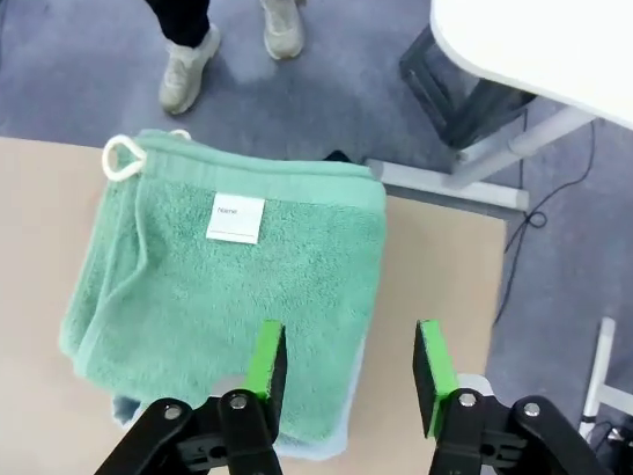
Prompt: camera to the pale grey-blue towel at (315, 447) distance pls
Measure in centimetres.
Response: 25.3cm

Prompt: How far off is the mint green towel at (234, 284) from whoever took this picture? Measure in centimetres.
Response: 25.1cm

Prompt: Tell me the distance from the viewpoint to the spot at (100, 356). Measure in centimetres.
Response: 22.9cm

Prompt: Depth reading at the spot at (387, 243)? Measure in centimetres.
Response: 29.2cm

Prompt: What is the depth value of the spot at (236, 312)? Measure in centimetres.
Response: 24.8cm

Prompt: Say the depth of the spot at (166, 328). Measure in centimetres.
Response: 24.4cm

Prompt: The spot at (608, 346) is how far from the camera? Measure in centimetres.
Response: 113.1cm

